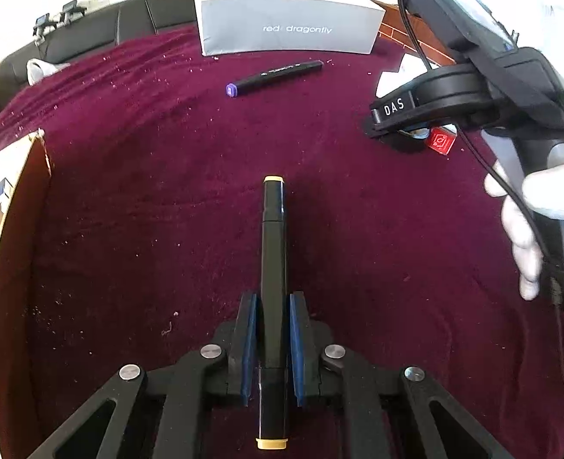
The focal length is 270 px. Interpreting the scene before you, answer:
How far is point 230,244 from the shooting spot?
0.478 feet

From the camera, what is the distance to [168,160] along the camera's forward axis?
0.598ft

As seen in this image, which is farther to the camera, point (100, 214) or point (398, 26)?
point (398, 26)

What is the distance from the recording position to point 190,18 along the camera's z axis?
938mm

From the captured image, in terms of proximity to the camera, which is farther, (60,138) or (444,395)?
(60,138)

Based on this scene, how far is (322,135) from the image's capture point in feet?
0.697

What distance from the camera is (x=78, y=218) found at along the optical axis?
14.6cm

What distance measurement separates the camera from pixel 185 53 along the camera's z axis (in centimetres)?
32.8

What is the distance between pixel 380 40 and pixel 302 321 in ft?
2.050

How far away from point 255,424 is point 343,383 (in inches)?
2.47

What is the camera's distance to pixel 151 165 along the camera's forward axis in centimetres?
17.9

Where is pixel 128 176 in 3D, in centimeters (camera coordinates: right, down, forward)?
(-11.4, -4.1, 17.2)

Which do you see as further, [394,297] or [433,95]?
[394,297]

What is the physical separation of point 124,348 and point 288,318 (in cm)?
8.4

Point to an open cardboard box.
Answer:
(16,259)

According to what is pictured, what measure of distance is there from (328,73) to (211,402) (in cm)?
35.6

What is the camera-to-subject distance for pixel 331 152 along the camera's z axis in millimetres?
200

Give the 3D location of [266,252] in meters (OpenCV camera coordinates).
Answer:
(-0.007, 0.011, 0.125)
